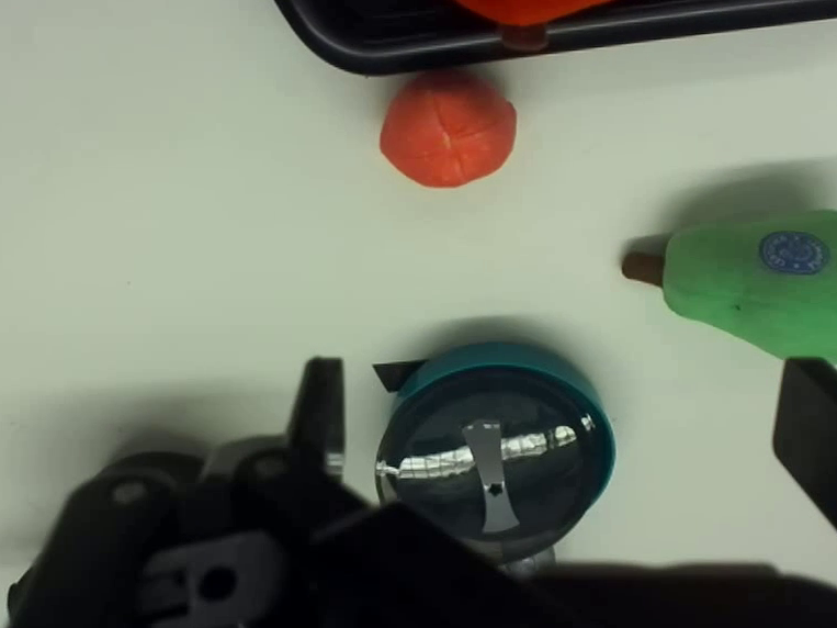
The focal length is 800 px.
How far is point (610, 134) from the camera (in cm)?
34.1
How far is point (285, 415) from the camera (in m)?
0.427
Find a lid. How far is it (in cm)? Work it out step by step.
Position in the image: (493, 456)
Endpoints: (399, 400), (590, 503)
Span in pixels = √((590 - 399)² + (503 - 400)²) = 217 px
Real span ≈ 10.9 cm
Distance from the camera = focal length × real span / span in pixels = 800 × 10.9 / 217 = 40.2 cm
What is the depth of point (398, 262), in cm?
37.7
